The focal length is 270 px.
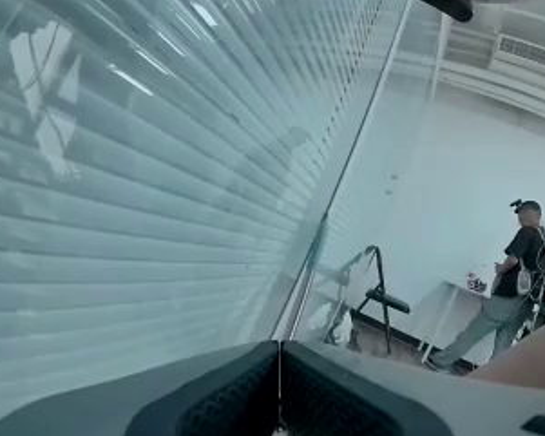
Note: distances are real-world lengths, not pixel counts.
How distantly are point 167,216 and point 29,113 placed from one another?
0.470ft

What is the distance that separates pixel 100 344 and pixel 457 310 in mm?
3024

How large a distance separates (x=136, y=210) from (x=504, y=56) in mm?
3106

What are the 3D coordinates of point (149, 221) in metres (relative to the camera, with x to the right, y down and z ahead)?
(-0.107, 0.003, 0.226)

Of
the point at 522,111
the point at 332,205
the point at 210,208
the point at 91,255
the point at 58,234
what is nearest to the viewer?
the point at 58,234

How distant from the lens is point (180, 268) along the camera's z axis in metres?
0.29

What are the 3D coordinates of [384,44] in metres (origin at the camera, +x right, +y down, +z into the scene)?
(0.261, -0.407, 0.545)

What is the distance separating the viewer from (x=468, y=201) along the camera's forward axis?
2386 millimetres

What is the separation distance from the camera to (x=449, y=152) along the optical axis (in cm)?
247.1

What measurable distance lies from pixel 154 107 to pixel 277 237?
0.33 meters

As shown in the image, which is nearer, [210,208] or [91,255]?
[91,255]

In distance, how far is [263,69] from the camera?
0.27 m

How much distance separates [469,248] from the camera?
2348mm

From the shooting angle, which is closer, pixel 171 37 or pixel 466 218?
pixel 171 37

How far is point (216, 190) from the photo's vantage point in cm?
28.8

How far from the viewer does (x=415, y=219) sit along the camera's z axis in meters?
2.52

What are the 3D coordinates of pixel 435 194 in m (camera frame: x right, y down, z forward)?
(1.629, -0.231, 2.485)

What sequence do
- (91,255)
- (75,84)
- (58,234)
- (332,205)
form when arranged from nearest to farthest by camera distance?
1. (75,84)
2. (58,234)
3. (91,255)
4. (332,205)

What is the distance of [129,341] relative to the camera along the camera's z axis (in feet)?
0.84

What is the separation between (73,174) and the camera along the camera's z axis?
6.03 inches

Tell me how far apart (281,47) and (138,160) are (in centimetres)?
20.0

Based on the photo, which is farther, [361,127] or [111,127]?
[361,127]

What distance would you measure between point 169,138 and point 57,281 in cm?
13.9
